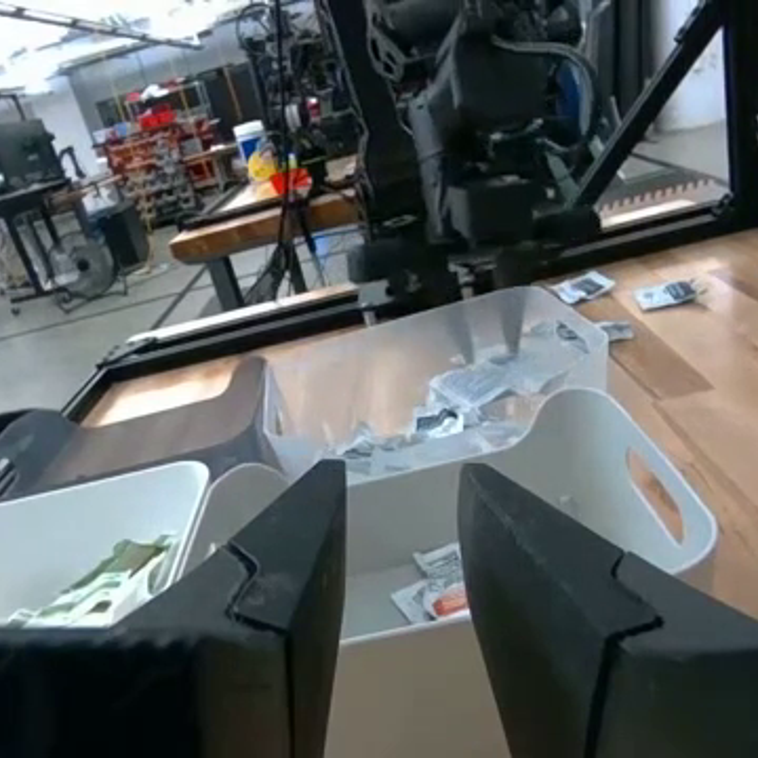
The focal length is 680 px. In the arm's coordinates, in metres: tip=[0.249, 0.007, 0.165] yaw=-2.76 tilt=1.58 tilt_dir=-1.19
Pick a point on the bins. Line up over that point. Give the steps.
Bins: at (401, 552)
Spot straight below the gripper: below the picture
Gap right in the picture ≈ -0.024 m
Gap up in the picture ≈ 0.222 m
Picture right, in the arm's axes = (cos(yaw), sin(yaw)) = (cos(-2.76), sin(-2.76)) = (-0.928, -0.372)
Picture up, in the arm's axes = (-sin(yaw), cos(yaw)) = (0.372, -0.928)
Move = gap right × picture right + gap up × picture up = -0.024 × (-0.928, -0.372) + 0.222 × (0.372, -0.928) = (0.105, -0.197) m
Goal = tip + move = (0.249, 0.007) + (0.105, -0.197) = (0.354, -0.190) m
Distance to move = √(0.105² + (-0.197)²) = 0.223 m
Lined up before the move (within 0.02 m)? 0.223 ≥ 0.02, so no
